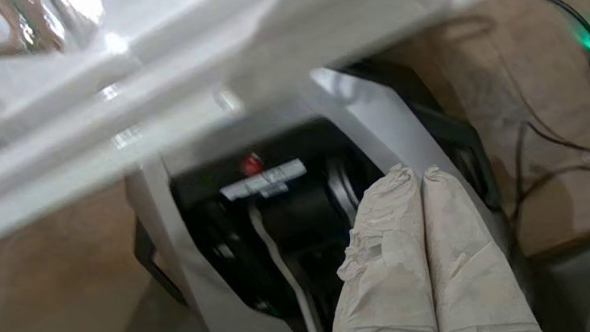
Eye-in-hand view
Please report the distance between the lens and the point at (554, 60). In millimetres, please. 859mm
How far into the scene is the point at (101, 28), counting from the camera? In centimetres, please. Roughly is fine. 50cm
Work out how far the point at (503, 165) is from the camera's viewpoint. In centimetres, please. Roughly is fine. 95cm
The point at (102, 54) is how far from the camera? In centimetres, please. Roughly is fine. 51cm
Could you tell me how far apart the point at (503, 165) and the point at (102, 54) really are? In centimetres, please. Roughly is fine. 74cm
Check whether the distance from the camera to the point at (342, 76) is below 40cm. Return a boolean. false
